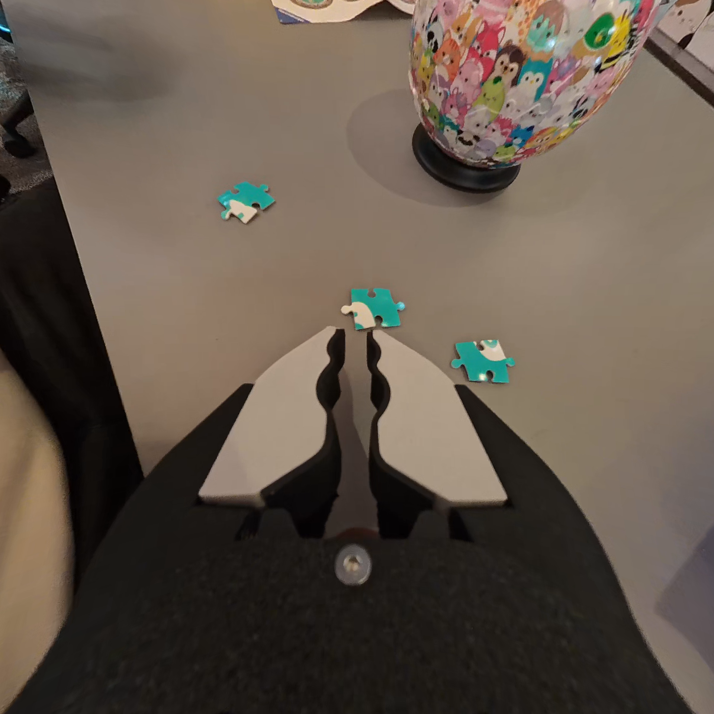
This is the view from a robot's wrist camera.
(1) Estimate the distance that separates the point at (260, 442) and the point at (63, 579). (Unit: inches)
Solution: 8.2in
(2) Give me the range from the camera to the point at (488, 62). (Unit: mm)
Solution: 151mm
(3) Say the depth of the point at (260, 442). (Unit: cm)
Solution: 7.4cm
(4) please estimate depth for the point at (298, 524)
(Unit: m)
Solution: 0.147m
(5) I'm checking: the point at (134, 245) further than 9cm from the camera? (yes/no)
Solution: yes
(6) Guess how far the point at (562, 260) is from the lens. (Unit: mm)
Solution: 221mm
